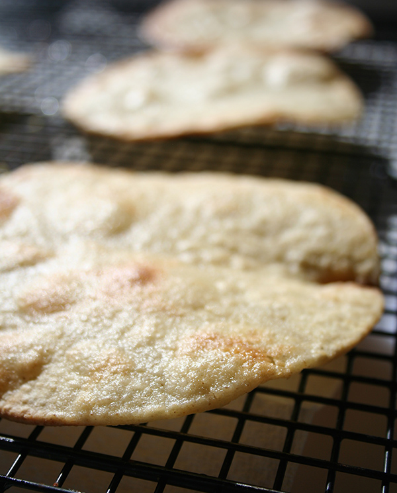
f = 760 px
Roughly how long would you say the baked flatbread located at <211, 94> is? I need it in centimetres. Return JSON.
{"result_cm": 14.0}
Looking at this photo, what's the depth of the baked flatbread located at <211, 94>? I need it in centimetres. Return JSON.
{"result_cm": 36.1}
